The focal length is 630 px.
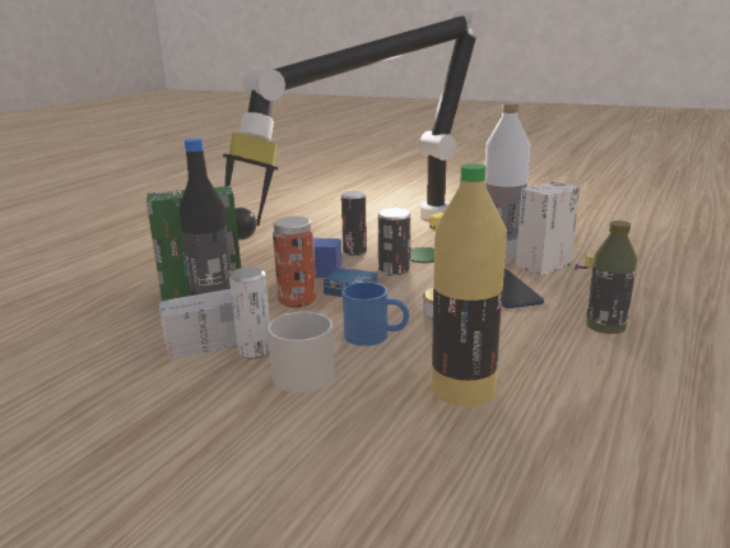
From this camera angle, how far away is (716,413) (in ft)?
2.662

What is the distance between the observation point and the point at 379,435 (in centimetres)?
78.1

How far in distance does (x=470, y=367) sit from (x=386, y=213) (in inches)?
19.57

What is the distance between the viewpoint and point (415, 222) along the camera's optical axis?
1.582 m

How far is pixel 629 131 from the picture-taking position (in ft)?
8.751

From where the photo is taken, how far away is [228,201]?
1.129 meters

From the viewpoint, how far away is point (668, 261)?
51.11 inches

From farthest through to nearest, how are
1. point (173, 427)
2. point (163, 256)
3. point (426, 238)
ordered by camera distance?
point (426, 238), point (163, 256), point (173, 427)

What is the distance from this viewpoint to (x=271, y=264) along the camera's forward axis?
1.333 meters

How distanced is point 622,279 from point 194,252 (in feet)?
2.281

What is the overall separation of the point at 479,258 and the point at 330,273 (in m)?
0.536

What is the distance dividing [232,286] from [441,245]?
329mm

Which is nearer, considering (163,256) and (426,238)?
(163,256)

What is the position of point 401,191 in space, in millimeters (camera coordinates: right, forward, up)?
(108, 1858, 242)

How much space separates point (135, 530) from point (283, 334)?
1.158ft

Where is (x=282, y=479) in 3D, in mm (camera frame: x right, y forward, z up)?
(-94, 708, -233)

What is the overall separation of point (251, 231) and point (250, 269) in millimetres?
331

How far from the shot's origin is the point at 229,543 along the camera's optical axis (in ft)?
2.041

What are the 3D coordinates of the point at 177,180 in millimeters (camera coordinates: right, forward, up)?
(-616, 2060, 308)

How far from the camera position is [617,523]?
64.1 cm

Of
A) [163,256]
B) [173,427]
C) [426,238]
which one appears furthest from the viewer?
[426,238]
